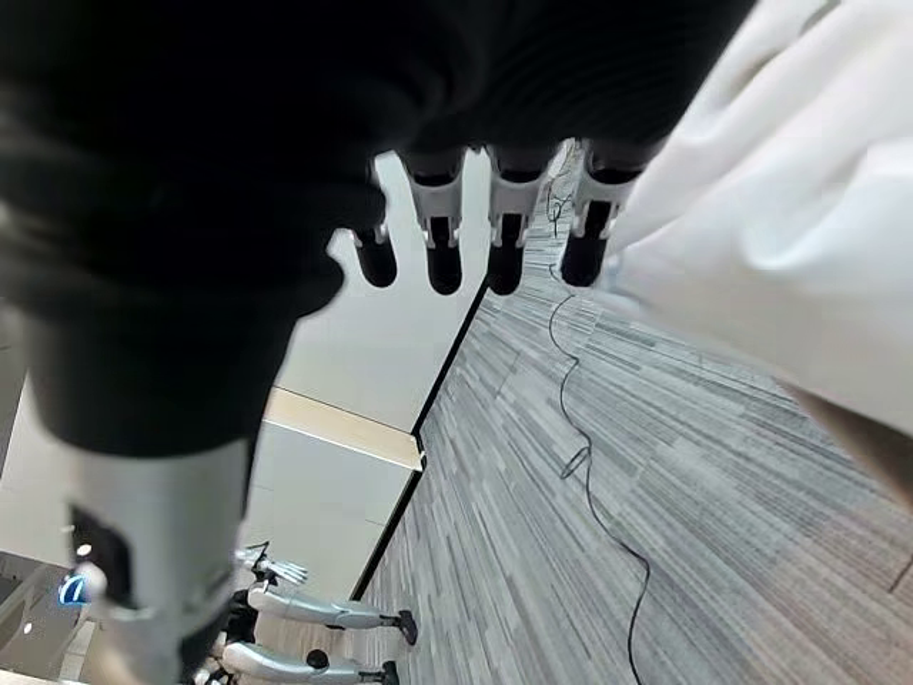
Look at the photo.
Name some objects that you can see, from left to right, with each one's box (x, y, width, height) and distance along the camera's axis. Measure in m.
- thin black cable: [548, 294, 104, 391]; 1.097 m
- white plastic bag: [598, 0, 315, 434]; 0.143 m

